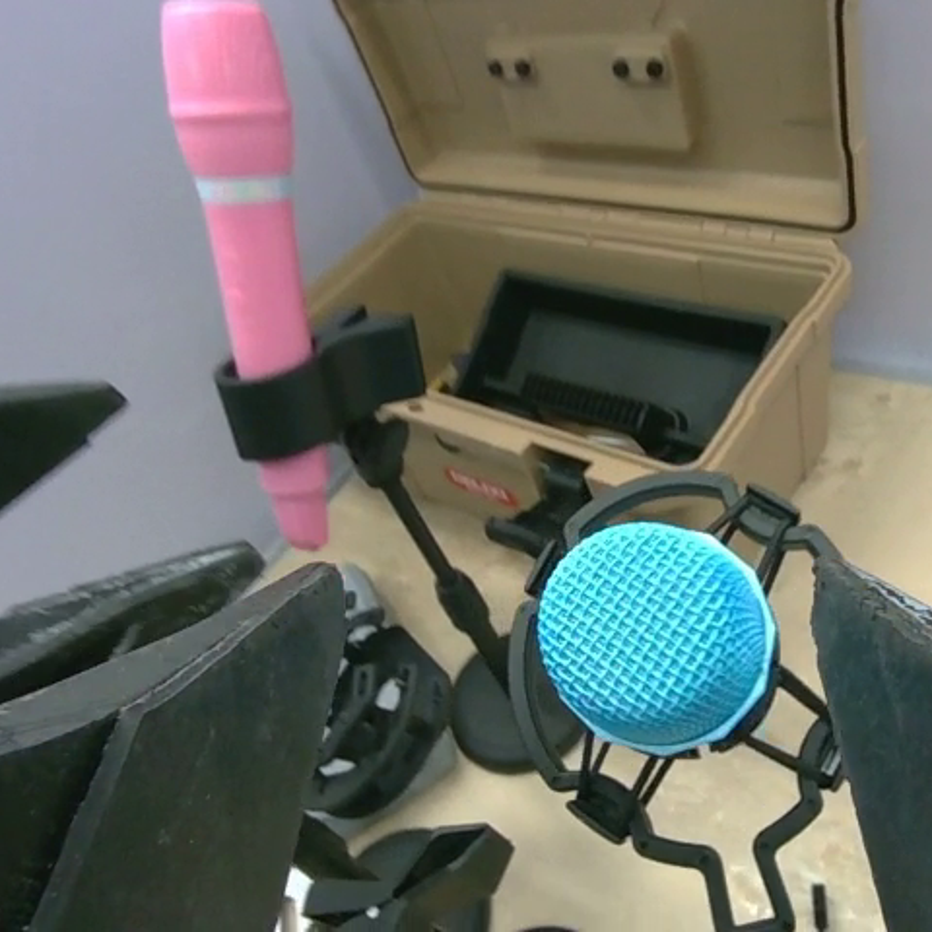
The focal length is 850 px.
Is it untrue that the pink microphone located at (222,66) is not right of the blue microphone located at (657,632)? Answer: no
Does nudging the blue microphone located at (657,632) on its left side, as the camera sees it, move it closer or farther, relative to the pink microphone located at (222,66)? Answer: farther
If an ultrasonic sensor beside the lens pinged both, which echo would return last: the pink microphone located at (222,66) or the blue microphone located at (657,632)? Answer: the pink microphone
